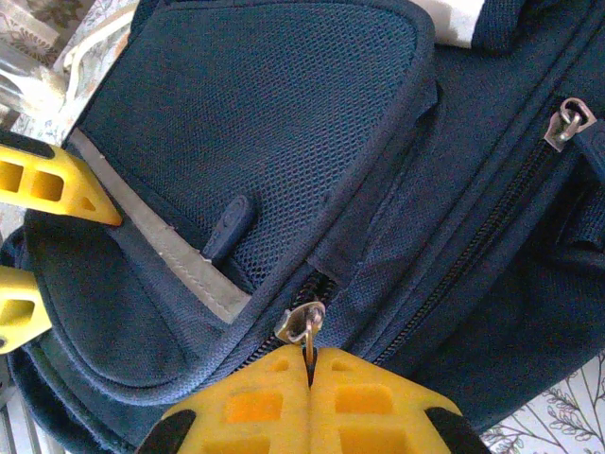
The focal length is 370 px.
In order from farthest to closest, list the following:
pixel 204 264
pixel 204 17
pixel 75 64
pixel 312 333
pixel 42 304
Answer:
pixel 75 64 > pixel 204 17 > pixel 42 304 > pixel 204 264 > pixel 312 333

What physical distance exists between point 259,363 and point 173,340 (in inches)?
1.71

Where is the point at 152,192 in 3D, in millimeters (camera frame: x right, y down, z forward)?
(-63, -14, 151)

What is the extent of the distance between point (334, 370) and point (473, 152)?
76mm

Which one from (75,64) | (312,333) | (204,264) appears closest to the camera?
(312,333)

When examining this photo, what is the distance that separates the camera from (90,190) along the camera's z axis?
0.15 meters

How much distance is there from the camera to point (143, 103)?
0.18 metres

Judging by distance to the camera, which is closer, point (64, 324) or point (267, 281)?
point (267, 281)

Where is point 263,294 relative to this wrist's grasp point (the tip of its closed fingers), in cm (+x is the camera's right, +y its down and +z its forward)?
(-1.2, -1.8, 0.2)

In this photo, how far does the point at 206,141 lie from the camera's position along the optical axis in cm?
14.2

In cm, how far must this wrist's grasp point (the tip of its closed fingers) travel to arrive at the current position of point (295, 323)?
1.2

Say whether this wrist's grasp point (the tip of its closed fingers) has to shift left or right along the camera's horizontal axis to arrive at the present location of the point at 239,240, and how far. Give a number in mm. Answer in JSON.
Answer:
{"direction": "left", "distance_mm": 21}

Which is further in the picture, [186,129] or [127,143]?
[127,143]

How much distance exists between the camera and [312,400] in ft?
0.22

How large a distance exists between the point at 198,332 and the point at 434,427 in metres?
0.07

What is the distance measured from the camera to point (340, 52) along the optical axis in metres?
0.12

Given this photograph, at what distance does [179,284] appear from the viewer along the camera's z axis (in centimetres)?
11.7

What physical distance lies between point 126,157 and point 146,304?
8.2 centimetres

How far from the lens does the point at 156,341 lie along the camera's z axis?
113 mm

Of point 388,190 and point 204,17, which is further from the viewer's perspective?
point 204,17

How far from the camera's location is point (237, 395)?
70 mm

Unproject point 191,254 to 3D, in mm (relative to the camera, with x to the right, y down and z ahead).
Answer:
(-37, 9, 119)

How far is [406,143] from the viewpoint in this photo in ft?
0.35

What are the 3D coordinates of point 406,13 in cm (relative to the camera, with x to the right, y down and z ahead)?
(3.0, -6.3, 10.9)

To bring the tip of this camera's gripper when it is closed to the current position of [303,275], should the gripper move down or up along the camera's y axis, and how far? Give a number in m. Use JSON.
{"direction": "up", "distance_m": 0.023}

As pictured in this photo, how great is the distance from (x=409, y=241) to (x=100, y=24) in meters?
0.47

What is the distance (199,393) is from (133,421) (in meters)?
0.08
